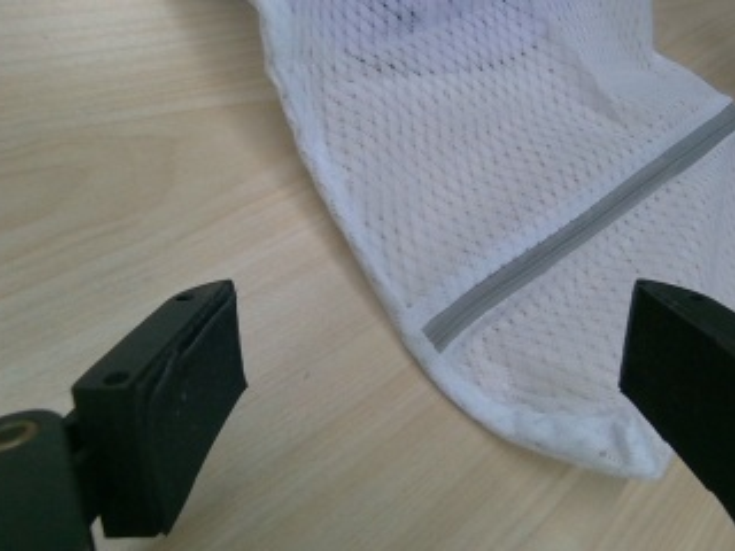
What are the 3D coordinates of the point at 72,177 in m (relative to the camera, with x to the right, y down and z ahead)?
(-0.091, -0.030, 0.156)

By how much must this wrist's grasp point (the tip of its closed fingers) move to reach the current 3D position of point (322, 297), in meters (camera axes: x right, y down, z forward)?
(-0.028, 0.000, 0.056)

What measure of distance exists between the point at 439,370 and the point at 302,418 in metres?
0.050

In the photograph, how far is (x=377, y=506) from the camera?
0.485ft

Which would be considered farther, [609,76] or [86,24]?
[609,76]

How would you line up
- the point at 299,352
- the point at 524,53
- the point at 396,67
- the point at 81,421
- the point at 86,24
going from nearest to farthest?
the point at 81,421
the point at 299,352
the point at 86,24
the point at 396,67
the point at 524,53

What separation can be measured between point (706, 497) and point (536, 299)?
10.5 centimetres

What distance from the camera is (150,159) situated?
167 mm

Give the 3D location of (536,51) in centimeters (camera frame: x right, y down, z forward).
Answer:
(8.5, -11.3, 24.8)

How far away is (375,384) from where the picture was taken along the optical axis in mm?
163

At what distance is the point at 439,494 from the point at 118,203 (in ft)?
0.447

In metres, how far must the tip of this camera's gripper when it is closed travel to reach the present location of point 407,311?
0.063

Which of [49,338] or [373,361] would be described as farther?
[373,361]

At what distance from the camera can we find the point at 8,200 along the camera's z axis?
0.481ft

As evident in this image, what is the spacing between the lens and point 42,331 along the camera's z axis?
5.35 inches

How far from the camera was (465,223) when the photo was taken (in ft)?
0.658

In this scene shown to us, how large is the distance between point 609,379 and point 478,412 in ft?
0.209

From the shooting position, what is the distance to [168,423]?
0.070 meters

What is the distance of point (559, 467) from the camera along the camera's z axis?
17.6cm

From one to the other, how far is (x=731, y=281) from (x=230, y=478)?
0.843ft

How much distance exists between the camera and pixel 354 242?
178 millimetres

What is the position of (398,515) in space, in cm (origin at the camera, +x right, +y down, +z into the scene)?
(0.9, 7.2, 14.9)

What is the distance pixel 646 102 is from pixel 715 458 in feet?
0.840

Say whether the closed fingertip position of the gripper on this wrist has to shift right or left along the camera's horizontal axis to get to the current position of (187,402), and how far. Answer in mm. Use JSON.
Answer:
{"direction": "left", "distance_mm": 40}

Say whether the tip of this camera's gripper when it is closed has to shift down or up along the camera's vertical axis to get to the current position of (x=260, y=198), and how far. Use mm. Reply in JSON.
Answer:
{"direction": "up", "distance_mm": 35}

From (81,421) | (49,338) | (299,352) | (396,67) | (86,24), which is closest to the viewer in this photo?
(81,421)

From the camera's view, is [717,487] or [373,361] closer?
[717,487]
